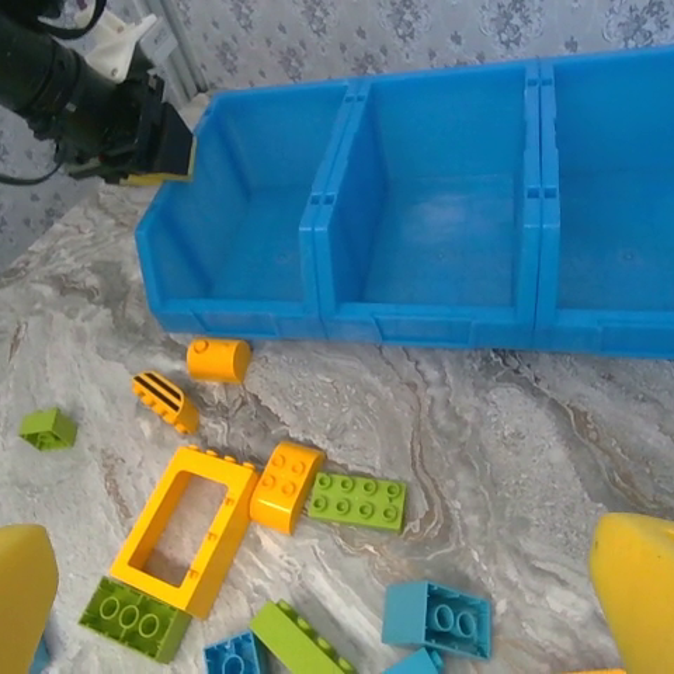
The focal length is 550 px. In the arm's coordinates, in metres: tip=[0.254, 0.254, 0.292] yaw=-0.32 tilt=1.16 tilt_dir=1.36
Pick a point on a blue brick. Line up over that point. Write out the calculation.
Blue brick: pixel (434, 617)
Where the gripper would land: below the image
Offset right in the image ≈ 0.006 m
Offset up in the image ≈ 0.042 m
Image right, in the arm's axes = (cos(yaw), sin(yaw)) = (cos(-0.32), sin(-0.32)) = (0.949, -0.315)
Image up, in the arm's axes = (-sin(yaw), cos(yaw)) = (0.315, 0.949)
Move = offset right · image right + offset up · image up = 0.006 · (0.949, -0.315) + 0.042 · (0.315, 0.949) = (0.019, 0.038) m
New position = tip + move = (0.254, 0.254) + (0.019, 0.038) = (0.273, 0.292) m
Length of the move = √(0.019² + 0.038²) = 0.042 m
Lined up before moving (within 0.02 m)? 0.042 ≥ 0.02, so no
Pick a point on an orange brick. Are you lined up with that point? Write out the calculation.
Orange brick: pixel (284, 485)
Where the gripper would land: below the image
Offset right in the image ≈ -0.084 m
Offset up in the image ≈ 0.133 m
Image right, in the arm's axes = (cos(yaw), sin(yaw)) = (cos(-0.32), sin(-0.32)) = (0.949, -0.315)
Image up, in the arm's axes = (-sin(yaw), cos(yaw)) = (0.315, 0.949)
Move = offset right · image right + offset up · image up = -0.084 · (0.949, -0.315) + 0.133 · (0.315, 0.949) = (-0.038, 0.153) m
New position = tip + move = (0.254, 0.254) + (-0.038, 0.153) = (0.216, 0.407) m
Length of the move = √((-0.038)² + 0.153²) = 0.158 m
Lined up (within 0.02 m)? 0.158 ≥ 0.02, so no
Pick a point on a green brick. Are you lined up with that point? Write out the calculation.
Green brick: pixel (148, 625)
Where the gripper would land: below the image
Offset right in the image ≈ -0.174 m
Offset up in the image ≈ 0.052 m
Image right, in the arm's axes = (cos(yaw), sin(yaw)) = (cos(-0.32), sin(-0.32)) = (0.949, -0.315)
Image up, in the arm's axes = (-sin(yaw), cos(yaw)) = (0.315, 0.949)
Move = offset right · image right + offset up · image up = -0.174 · (0.949, -0.315) + 0.052 · (0.315, 0.949) = (-0.149, 0.104) m
New position = tip + move = (0.254, 0.254) + (-0.149, 0.104) = (0.105, 0.358) m
Length of the move = √((-0.149)² + 0.104²) = 0.182 m
Lined up (within 0.02 m)? 0.182 ≥ 0.02, so no
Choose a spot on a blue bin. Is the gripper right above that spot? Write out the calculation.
Blue bin: pixel (653, 263)
Where the gripper would land: below the image
Offset right in the image ≈ 0.213 m
Offset up in the image ≈ 0.289 m
Image right, in the arm's axes = (cos(yaw), sin(yaw)) = (cos(-0.32), sin(-0.32)) = (0.949, -0.315)
Image up, in the arm's axes = (-sin(yaw), cos(yaw)) = (0.315, 0.949)
Move = offset right · image right + offset up · image up = 0.213 · (0.949, -0.315) + 0.289 · (0.315, 0.949) = (0.293, 0.207) m
New position = tip + move = (0.254, 0.254) + (0.293, 0.207) = (0.547, 0.461) m
Length of the move = √(0.293² + 0.207²) = 0.359 m
Lined up (within 0.02 m)? 0.359 ≥ 0.02, so no
